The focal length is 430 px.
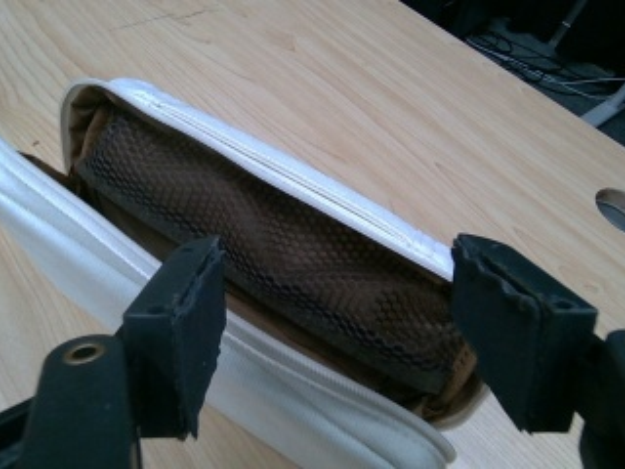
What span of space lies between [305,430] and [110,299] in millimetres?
75

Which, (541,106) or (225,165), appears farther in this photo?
(541,106)

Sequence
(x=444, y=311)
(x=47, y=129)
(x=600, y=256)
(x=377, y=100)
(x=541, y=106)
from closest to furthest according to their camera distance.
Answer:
(x=444, y=311) → (x=47, y=129) → (x=600, y=256) → (x=377, y=100) → (x=541, y=106)

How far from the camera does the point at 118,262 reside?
125 millimetres

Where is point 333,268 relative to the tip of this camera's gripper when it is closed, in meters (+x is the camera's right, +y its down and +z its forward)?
(0.002, 0.007, 0.059)

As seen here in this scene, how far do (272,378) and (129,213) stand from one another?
119 mm

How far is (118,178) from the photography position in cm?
19.0

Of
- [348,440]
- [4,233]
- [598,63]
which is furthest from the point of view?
[598,63]

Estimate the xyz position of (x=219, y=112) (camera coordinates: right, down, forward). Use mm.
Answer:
(-72, -95, 328)

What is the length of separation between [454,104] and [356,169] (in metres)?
0.140

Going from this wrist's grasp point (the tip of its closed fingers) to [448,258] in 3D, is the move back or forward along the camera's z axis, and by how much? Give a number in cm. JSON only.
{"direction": "forward", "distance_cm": 3.2}

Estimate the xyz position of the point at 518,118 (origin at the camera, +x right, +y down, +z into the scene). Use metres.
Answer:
(0.191, -0.108, 0.395)

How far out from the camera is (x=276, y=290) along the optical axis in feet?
0.581

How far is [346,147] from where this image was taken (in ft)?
1.083

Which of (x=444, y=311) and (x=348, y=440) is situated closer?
(x=348, y=440)

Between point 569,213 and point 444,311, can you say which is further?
point 569,213

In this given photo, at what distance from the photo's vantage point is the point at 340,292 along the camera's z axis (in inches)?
6.69

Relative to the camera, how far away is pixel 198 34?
0.386 m

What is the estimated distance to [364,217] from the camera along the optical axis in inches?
5.93

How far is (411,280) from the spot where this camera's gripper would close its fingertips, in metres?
0.064

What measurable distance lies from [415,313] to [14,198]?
0.145 m

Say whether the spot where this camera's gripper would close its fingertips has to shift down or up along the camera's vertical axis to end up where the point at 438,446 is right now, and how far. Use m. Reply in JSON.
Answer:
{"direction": "down", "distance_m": 0.051}

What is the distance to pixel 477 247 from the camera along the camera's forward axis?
92 millimetres

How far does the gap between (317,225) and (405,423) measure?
0.281 ft

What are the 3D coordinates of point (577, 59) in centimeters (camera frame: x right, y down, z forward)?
(123.1, -81.4, 198.5)

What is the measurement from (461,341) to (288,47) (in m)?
0.328

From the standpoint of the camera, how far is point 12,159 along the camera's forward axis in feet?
0.441
